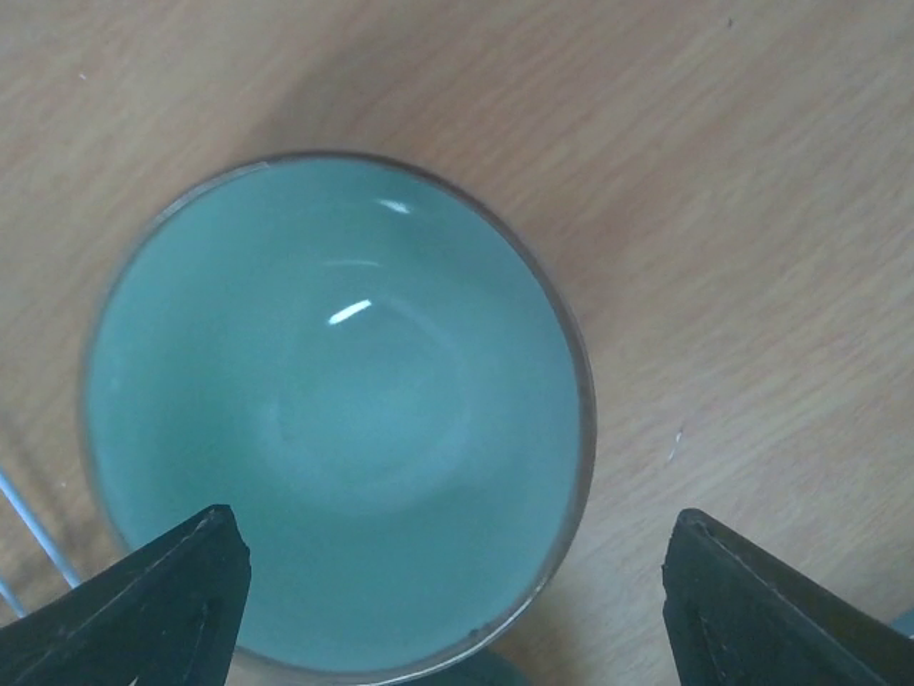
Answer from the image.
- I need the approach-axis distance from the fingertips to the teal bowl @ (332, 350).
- 0.083 meters along the approach axis.
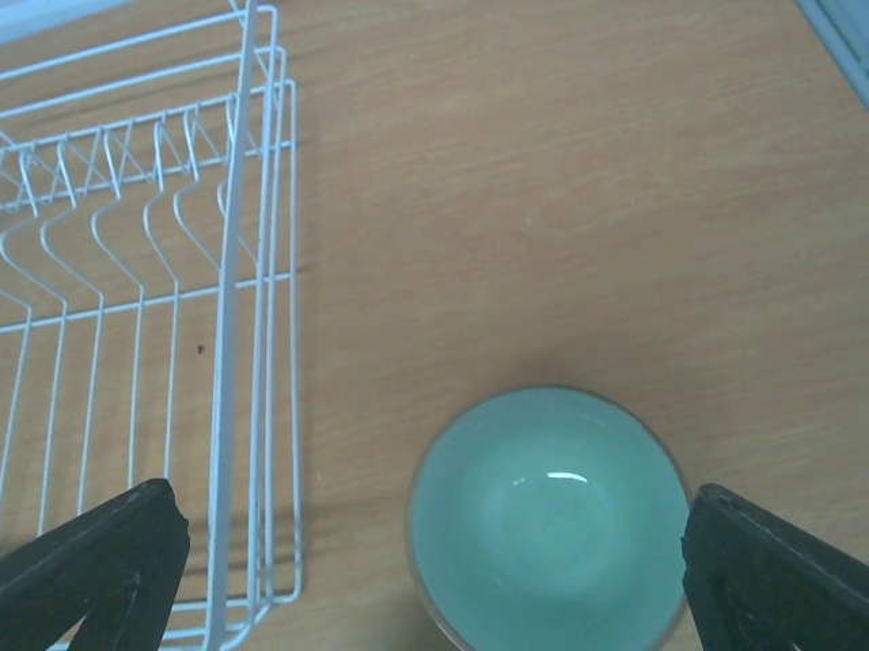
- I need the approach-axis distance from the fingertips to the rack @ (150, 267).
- 0.300 meters along the approach axis.
